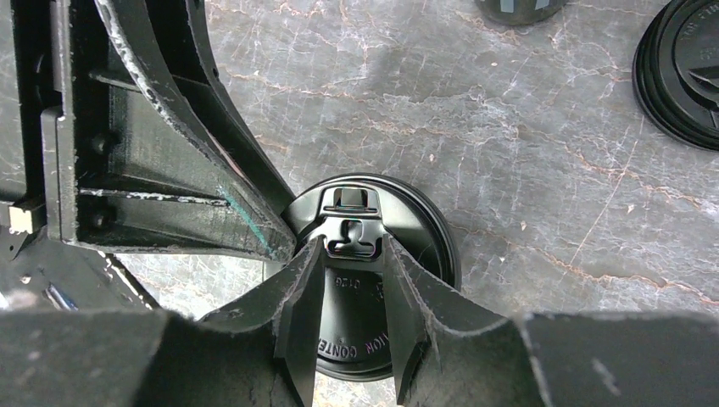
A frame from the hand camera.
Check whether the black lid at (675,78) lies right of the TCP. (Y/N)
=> Y.
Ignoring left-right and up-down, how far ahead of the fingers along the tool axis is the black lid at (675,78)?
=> 3.4 in.
